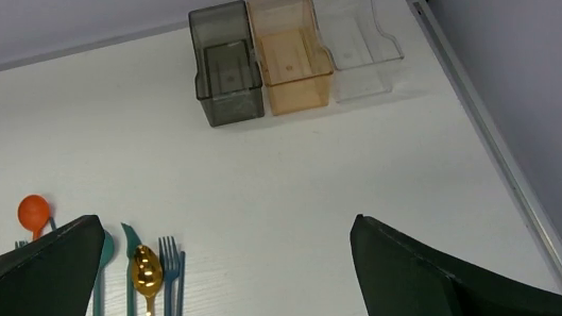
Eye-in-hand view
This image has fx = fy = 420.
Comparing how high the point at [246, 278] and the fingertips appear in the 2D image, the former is lower.
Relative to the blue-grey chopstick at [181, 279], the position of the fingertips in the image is higher.
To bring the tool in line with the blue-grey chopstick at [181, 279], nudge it left.
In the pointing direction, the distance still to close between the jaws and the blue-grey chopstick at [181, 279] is 12.3 cm.
